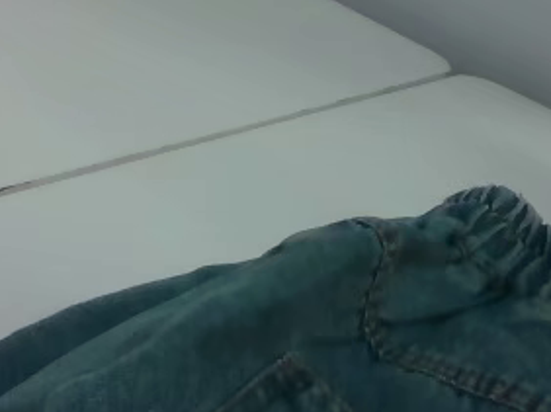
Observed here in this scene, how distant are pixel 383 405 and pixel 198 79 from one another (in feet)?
1.02

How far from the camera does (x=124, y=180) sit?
1.747 ft

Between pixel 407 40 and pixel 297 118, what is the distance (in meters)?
0.23

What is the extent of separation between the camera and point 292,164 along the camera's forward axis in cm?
60.8

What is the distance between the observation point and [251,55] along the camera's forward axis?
0.73 metres

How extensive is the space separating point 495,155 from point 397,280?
10.56 inches

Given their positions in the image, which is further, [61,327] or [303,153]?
[303,153]

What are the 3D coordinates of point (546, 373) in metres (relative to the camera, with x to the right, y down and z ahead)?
(0.099, 0.062, 0.450)

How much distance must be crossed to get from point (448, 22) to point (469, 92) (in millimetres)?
104

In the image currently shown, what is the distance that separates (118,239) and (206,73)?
8.81 inches

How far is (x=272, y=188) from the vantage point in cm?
57.5

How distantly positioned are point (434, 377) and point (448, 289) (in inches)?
2.28

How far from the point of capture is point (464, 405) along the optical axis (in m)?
0.42

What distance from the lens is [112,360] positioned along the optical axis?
14.52 inches

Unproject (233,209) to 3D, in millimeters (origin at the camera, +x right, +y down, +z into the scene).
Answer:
(-19, 2, 542)

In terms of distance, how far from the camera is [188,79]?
0.67 meters

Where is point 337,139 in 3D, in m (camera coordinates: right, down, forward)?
(0.034, -0.037, 0.658)

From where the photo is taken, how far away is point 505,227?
1.698 ft

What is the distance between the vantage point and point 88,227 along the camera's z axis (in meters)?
0.48
